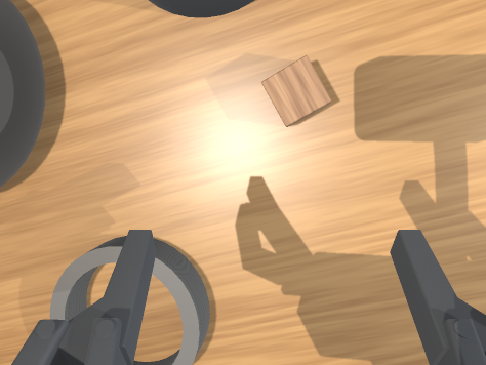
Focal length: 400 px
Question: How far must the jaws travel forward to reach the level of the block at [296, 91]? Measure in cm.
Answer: 9.4 cm.

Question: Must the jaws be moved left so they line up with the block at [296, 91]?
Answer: no

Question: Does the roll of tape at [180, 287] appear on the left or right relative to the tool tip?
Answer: Left.

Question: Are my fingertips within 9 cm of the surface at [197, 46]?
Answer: no

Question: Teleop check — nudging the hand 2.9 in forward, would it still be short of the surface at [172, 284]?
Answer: no

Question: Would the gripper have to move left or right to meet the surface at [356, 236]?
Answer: The surface at [356, 236]? right.

